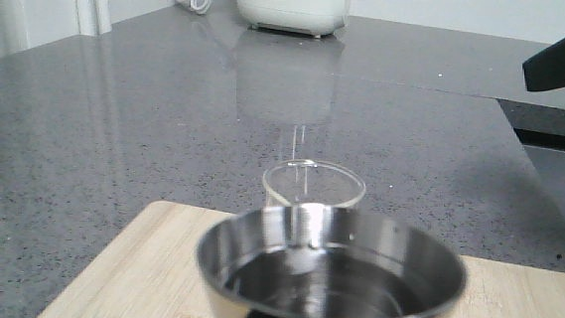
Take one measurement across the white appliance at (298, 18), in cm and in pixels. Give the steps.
Real span ≈ 18.8 cm
Opposite edges: (245, 18), (347, 18)
Span in pixels = 347 - 245 = 102 px
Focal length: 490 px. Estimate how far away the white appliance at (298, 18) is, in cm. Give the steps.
Depth = focal length · real span / span in pixels = 490 · 18.8 / 102 = 90.3 cm
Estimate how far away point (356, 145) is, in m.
0.490
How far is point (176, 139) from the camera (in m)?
0.448
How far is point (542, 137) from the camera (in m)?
0.734
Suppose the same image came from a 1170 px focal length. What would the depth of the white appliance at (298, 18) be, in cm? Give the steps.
Depth = focal length · real span / span in pixels = 1170 · 18.8 / 102 = 215.6 cm
